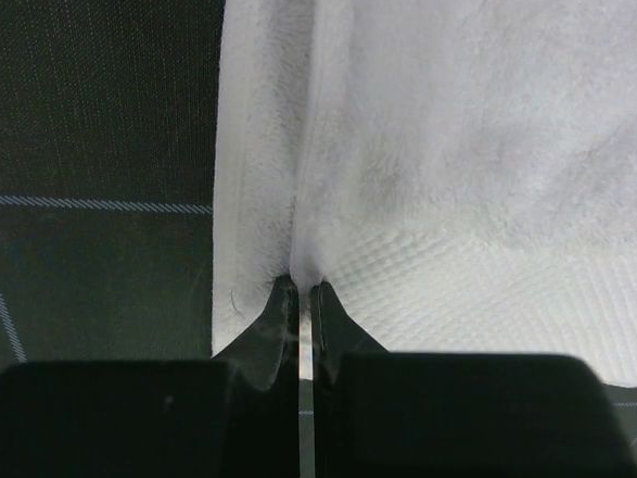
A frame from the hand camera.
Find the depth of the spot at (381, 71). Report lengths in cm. Close to 10.8 centimetres.
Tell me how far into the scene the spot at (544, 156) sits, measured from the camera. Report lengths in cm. 11.8 centimetres from the camera.
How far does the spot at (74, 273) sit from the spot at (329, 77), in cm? About 10.1 centimetres apart.
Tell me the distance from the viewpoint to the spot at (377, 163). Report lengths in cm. The camera is 12.0 centimetres from the spot at (377, 163).
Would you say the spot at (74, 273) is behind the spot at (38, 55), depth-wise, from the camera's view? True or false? True.
